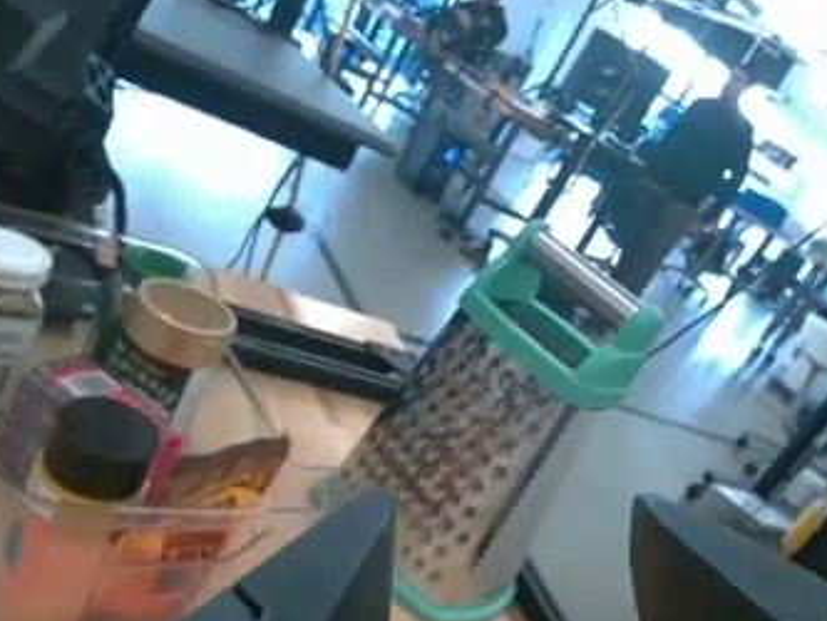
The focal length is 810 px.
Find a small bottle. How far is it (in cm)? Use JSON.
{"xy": [93, 468], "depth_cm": 32.8}
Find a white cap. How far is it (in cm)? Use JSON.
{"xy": [3, 257], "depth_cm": 42.0}
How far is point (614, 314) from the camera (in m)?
0.490
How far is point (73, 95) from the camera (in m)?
0.505
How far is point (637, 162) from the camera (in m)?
4.564
